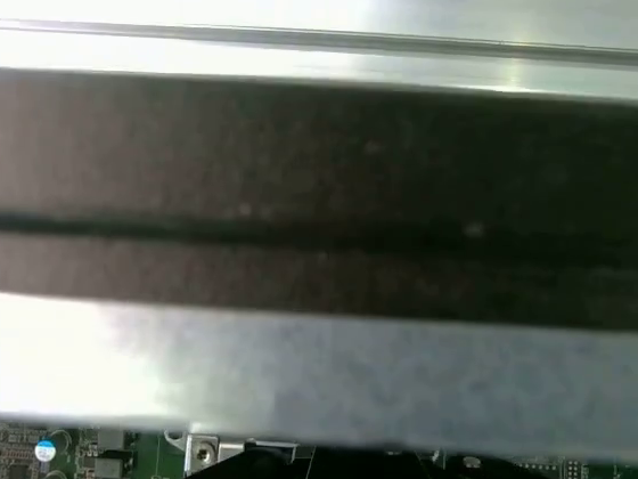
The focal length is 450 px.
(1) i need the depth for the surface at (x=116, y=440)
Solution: Roughly 164 millimeters.
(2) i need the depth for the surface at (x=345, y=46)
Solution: Roughly 201 millimeters.
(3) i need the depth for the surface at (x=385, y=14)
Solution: Roughly 201 millimeters.
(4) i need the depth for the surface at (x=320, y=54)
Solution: Roughly 201 millimeters.
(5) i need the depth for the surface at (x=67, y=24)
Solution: Roughly 198 millimeters.
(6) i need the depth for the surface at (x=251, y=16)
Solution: Roughly 200 millimeters.
